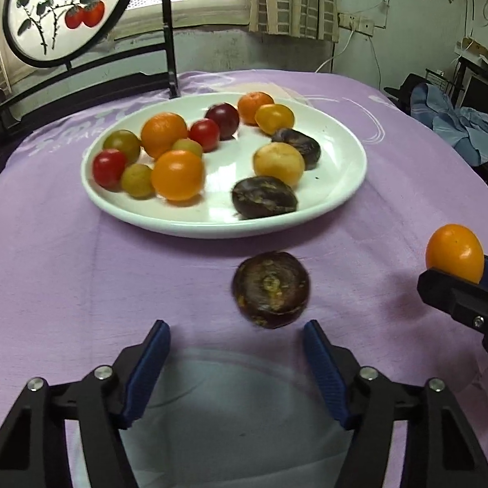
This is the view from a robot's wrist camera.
The true width of the dark brown wrinkled fruit at (x=271, y=285) is 0.040 meters.
The nearer to the camera, of the dark brown wrinkled fruit at (x=271, y=285) and the white plate at (x=325, y=186), is the dark brown wrinkled fruit.
Of the purple cloth at (x=28, y=282) and the red tomato at (x=205, y=131), the one with the larger depth is the red tomato.
